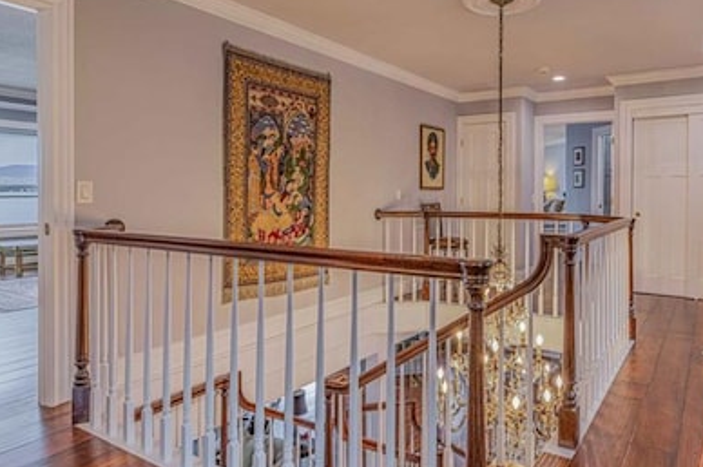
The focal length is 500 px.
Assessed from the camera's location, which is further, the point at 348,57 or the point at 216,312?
the point at 348,57

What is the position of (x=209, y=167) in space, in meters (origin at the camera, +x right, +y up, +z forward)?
(-0.93, 0.46, 3.52)

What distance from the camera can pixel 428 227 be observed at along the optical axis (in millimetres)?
5064

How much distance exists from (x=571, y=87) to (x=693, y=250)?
233 cm

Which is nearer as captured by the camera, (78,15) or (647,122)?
(78,15)

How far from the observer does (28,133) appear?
7.93 metres

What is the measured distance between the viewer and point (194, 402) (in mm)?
3269

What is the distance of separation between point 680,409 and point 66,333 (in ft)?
10.6

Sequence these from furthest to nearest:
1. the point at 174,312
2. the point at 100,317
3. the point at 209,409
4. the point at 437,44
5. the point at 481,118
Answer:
the point at 481,118 → the point at 437,44 → the point at 174,312 → the point at 100,317 → the point at 209,409

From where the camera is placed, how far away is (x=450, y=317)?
4.92 meters

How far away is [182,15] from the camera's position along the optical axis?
10.8 feet

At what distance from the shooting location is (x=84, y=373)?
2715 millimetres

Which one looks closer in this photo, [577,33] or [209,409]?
[209,409]

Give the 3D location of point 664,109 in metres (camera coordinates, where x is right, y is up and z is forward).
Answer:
(3.29, 1.31, 4.69)

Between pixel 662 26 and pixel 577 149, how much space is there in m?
5.55

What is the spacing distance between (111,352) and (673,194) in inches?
201

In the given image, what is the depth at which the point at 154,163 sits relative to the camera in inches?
127

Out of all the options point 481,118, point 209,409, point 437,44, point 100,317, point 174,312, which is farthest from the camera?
point 481,118

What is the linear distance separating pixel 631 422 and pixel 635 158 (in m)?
3.59

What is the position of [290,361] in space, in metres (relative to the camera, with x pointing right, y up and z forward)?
(-0.19, -0.44, 1.80)

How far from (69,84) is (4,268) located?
18.2 feet

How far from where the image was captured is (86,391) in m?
2.69

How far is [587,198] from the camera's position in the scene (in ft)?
27.7
